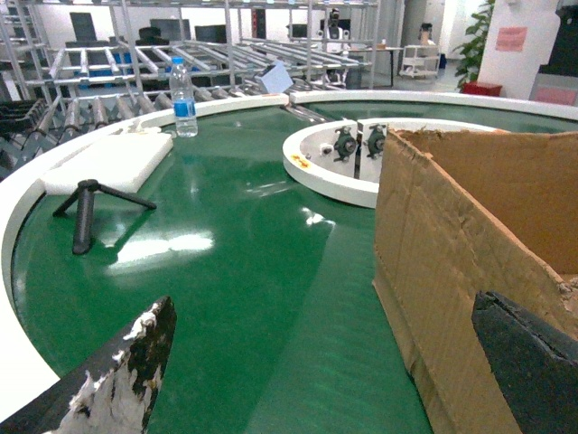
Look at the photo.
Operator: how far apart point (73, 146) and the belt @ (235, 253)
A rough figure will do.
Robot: 0.59 meters
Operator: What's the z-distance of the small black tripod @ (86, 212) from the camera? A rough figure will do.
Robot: 0.57 meters
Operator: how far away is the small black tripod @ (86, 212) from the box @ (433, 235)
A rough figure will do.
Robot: 0.53 meters
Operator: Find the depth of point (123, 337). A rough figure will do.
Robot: 0.08 meters
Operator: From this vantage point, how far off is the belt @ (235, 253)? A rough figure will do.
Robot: 0.55 meters
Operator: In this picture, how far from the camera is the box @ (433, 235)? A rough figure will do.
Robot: 0.27 meters
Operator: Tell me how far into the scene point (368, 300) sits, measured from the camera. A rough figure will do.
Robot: 0.45 meters
